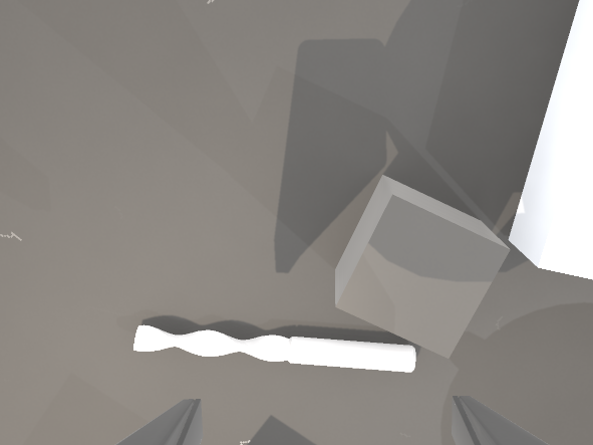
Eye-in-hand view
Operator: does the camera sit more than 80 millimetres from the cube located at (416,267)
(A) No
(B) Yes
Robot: (B)
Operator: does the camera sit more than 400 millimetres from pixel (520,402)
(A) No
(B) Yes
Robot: (A)
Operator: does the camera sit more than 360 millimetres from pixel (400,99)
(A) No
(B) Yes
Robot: (A)
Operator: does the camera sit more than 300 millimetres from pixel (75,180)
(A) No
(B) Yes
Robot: (A)
